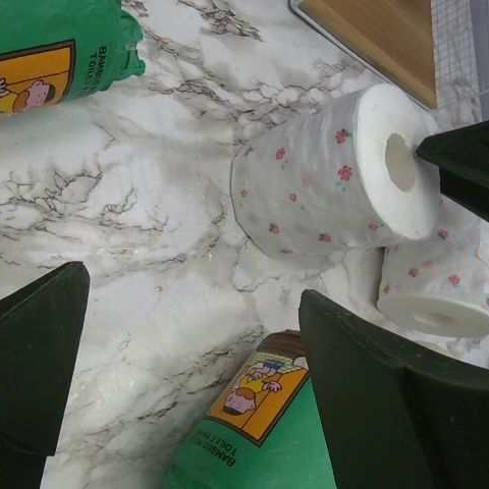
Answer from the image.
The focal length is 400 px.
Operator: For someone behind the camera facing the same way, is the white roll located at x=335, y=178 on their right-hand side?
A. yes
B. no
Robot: A. yes
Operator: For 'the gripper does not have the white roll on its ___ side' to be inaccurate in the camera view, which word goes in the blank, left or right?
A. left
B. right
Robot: B. right
